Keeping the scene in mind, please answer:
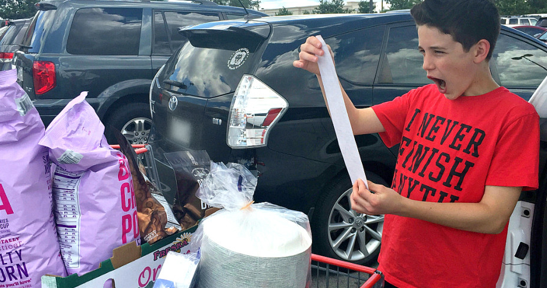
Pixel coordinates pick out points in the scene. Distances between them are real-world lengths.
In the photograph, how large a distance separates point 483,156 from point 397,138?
1.38 ft

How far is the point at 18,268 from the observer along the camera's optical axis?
133cm

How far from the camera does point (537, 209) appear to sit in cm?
163

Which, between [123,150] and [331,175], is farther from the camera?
[331,175]

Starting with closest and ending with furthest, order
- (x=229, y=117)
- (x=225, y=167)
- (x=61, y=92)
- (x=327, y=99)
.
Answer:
(x=327, y=99) → (x=225, y=167) → (x=229, y=117) → (x=61, y=92)

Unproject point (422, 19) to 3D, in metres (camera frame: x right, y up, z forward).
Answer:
(0.44, 0.37, 1.45)

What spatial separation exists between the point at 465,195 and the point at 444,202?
2.5 inches

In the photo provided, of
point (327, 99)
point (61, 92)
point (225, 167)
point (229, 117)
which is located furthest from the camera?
point (61, 92)

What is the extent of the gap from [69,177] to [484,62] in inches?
49.4

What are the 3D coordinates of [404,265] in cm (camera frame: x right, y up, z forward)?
(44, -40, 165)

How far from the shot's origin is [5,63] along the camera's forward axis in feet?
28.8

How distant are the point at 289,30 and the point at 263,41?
20cm

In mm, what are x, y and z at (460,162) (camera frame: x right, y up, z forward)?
(565, -56, 1490)

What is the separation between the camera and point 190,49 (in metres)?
3.70

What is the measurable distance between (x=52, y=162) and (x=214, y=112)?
5.73 feet

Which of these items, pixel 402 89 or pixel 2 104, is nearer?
pixel 2 104

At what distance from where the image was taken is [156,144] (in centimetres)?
358

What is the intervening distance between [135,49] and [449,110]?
5199mm

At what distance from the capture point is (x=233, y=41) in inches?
131

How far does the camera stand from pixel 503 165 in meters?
1.39

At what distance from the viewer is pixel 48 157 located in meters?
1.38

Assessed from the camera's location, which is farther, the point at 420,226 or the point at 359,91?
the point at 359,91

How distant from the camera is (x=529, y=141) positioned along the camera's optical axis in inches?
54.7
